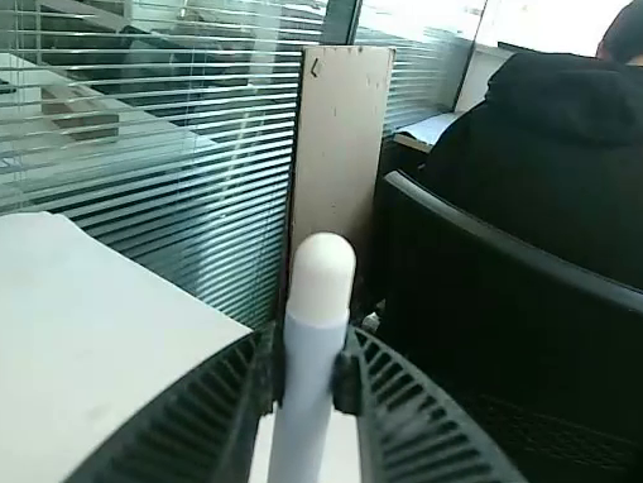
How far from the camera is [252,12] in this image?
101.2 cm

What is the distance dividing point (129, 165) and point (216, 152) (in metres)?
0.18

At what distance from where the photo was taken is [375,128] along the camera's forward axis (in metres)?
1.26

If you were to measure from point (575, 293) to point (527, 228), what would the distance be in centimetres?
17.7

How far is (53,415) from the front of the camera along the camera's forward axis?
48.5 cm

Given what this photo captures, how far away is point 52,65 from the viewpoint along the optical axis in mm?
769

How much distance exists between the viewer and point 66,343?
563mm

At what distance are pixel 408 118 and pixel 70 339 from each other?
3.753ft

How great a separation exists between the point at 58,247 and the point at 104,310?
0.14 meters

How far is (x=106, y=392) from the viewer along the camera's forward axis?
517mm

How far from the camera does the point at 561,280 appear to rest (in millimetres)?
544

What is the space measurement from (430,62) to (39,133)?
104.6 cm

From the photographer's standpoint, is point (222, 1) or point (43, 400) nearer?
point (43, 400)

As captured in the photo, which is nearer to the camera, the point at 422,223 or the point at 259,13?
the point at 422,223

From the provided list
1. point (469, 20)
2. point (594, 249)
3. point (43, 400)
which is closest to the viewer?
point (43, 400)

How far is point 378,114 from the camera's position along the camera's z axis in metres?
1.26

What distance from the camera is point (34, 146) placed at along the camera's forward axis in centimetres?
78.7

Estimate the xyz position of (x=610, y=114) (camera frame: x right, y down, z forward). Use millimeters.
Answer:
(351, -154, 692)

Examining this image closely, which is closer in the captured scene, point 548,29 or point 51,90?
point 51,90

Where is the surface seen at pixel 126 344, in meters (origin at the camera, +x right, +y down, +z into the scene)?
(-0.196, 0.104, 0.577)

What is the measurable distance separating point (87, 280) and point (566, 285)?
0.52m

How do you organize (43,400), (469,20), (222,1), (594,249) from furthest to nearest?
1. (469,20)
2. (222,1)
3. (594,249)
4. (43,400)

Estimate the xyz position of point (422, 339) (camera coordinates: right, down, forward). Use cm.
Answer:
(12.9, 12.5, 72.4)
